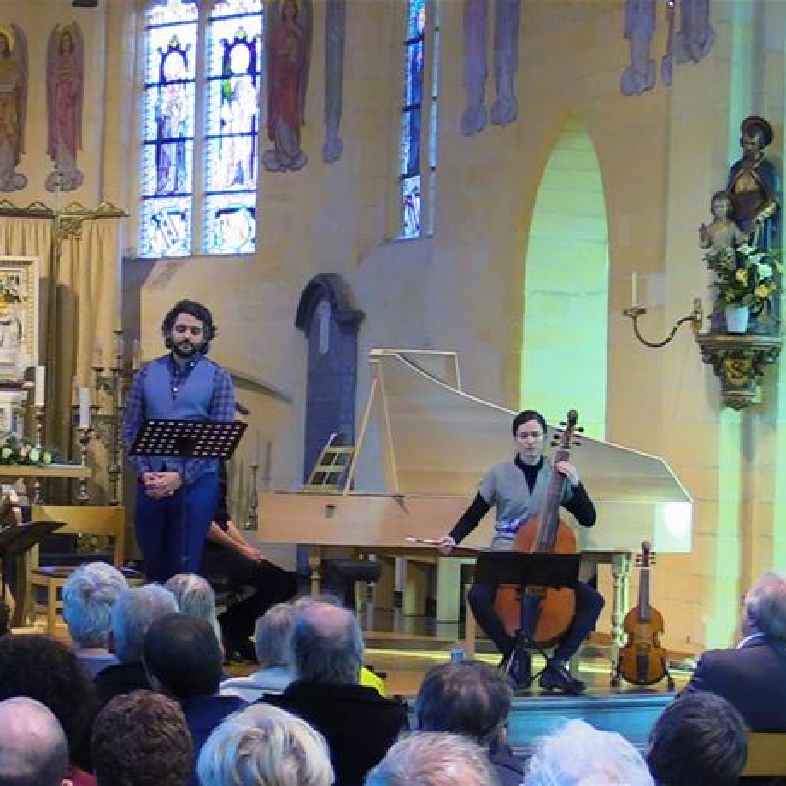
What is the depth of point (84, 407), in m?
15.562
